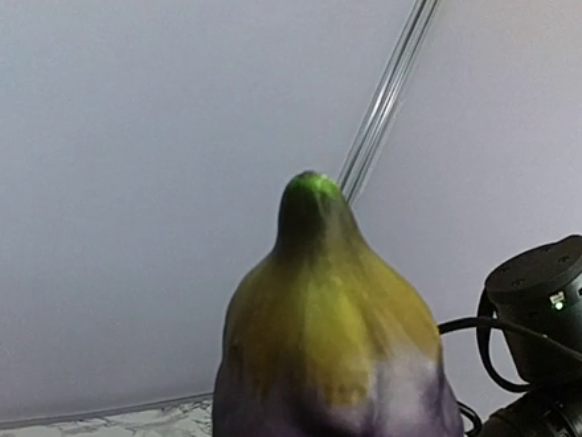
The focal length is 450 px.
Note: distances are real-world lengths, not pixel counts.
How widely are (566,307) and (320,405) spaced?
6.96 inches

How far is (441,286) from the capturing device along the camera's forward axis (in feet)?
2.25

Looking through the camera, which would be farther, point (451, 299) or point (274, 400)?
point (451, 299)

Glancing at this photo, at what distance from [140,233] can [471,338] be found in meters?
0.52

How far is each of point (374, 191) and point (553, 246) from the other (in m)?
0.59

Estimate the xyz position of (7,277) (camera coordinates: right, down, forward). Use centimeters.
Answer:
(-35.3, 6.3, 47.7)

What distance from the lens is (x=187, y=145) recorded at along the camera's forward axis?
590 millimetres

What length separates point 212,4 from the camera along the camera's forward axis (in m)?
0.53

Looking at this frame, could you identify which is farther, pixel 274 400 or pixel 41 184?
pixel 41 184

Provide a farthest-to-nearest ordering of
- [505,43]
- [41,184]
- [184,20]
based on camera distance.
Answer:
[505,43], [184,20], [41,184]

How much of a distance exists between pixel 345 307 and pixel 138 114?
521 mm

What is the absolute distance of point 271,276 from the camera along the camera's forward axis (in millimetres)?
75

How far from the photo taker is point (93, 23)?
17.43 inches

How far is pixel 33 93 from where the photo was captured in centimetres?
42.9

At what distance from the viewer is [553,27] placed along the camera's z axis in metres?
0.60

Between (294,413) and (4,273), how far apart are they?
54.3 centimetres

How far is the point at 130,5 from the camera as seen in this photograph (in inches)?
18.17

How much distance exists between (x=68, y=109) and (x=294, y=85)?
13.31 inches

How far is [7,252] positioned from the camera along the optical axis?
46.8 centimetres

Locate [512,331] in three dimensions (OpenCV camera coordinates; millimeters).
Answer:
(110, 55, 198)

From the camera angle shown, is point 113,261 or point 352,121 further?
point 352,121

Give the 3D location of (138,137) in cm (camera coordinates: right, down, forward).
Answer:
(-19.3, -10.5, 53.9)

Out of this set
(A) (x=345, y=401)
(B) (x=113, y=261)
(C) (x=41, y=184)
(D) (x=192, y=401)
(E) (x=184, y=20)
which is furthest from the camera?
(D) (x=192, y=401)
